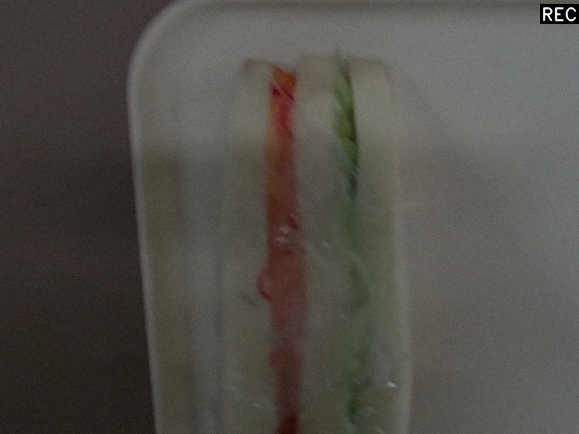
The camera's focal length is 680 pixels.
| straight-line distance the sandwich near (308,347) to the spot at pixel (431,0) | 0.112 metres |
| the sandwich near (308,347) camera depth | 0.172 metres |
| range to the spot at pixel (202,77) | 0.233 metres |
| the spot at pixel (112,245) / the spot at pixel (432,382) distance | 0.128 metres |
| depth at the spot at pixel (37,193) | 0.262 metres |
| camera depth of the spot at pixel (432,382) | 0.235 metres |
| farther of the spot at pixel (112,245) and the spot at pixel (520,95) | The spot at pixel (112,245) |
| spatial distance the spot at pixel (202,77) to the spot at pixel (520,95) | 0.104 metres |
